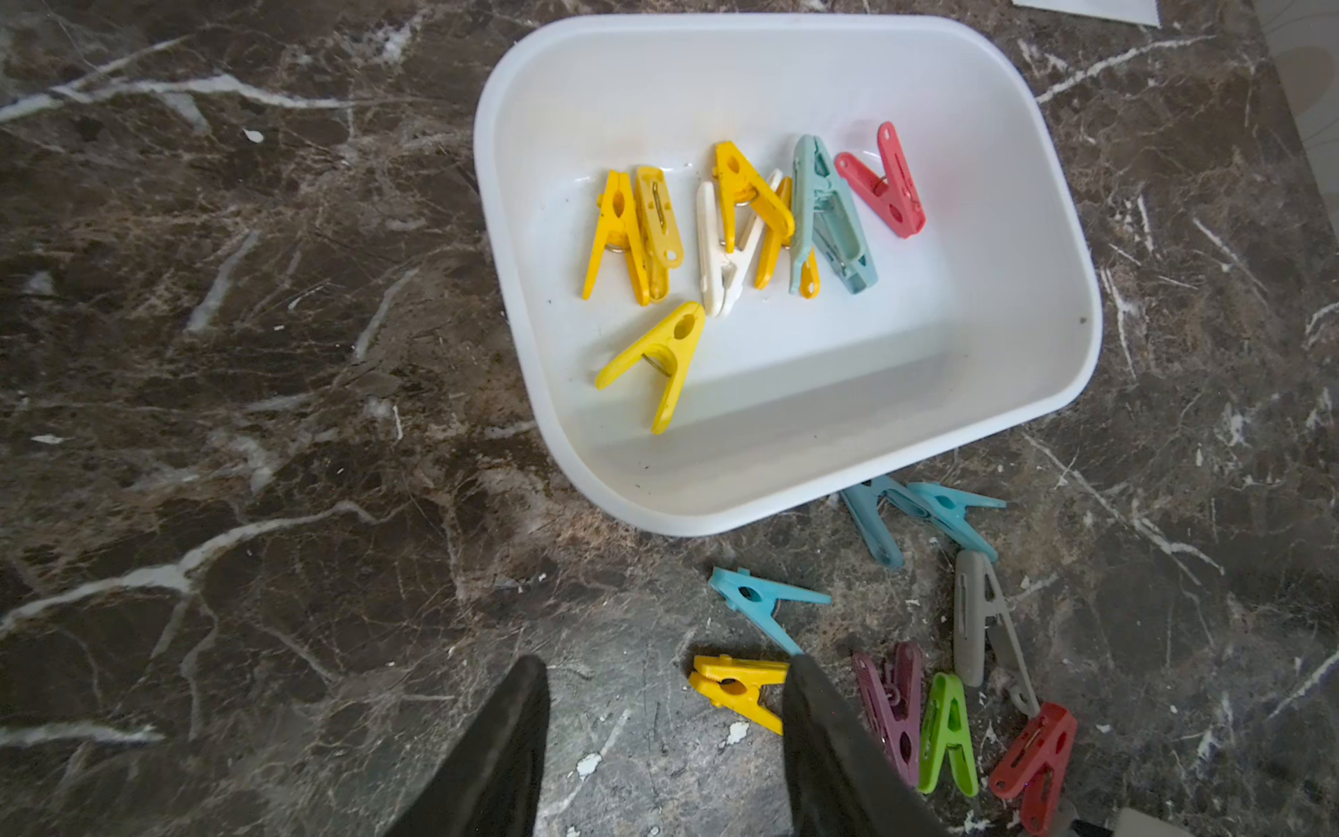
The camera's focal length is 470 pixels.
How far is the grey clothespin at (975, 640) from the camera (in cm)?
23.5
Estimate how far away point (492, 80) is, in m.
0.142
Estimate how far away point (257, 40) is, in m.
0.186
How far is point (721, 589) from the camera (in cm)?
19.6
